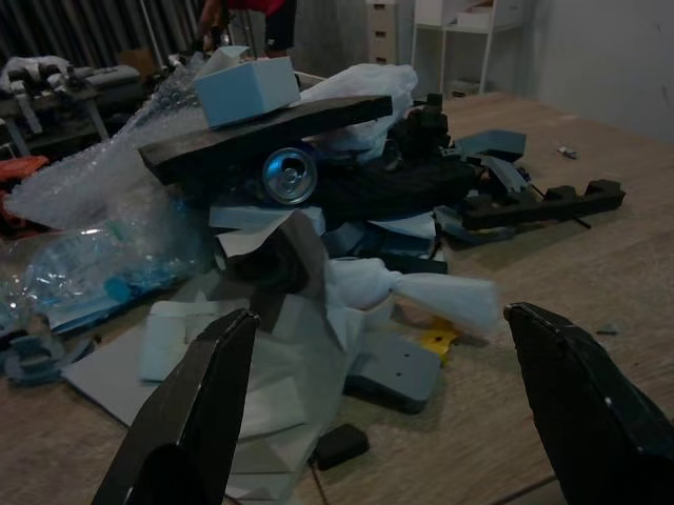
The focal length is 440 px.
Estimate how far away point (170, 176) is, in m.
0.35
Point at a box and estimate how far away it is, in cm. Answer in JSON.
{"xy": [235, 92], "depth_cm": 42.1}
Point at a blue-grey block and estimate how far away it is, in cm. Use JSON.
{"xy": [394, 370], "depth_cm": 30.2}
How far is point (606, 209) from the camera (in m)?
0.47
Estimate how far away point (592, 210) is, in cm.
46.2
